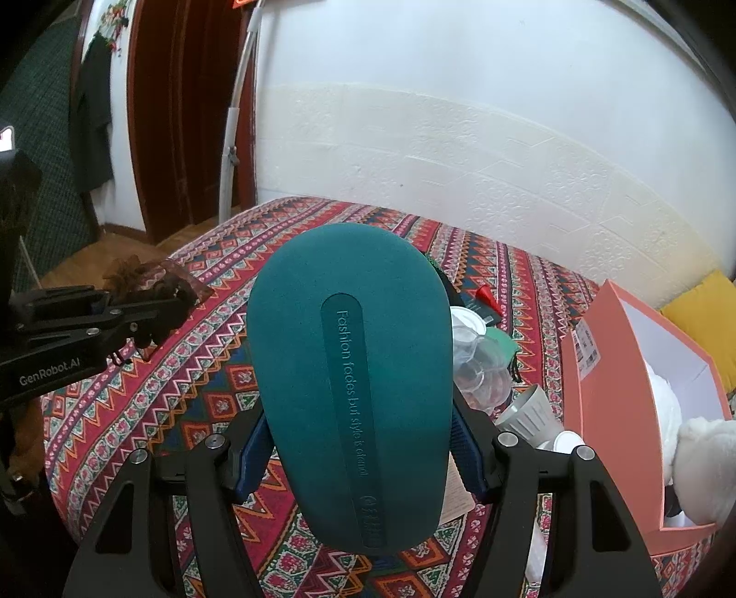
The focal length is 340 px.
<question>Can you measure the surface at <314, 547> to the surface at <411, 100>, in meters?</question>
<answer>0.797</answer>
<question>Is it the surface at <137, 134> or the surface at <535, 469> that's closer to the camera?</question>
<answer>surface at <535, 469></answer>
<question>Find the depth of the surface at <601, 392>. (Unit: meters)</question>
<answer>0.299</answer>
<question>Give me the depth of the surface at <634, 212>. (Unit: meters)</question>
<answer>0.580</answer>
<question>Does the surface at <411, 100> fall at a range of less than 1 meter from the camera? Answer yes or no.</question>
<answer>Yes</answer>
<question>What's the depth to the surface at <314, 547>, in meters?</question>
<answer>0.211</answer>
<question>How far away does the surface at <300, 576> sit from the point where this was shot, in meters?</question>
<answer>0.191</answer>
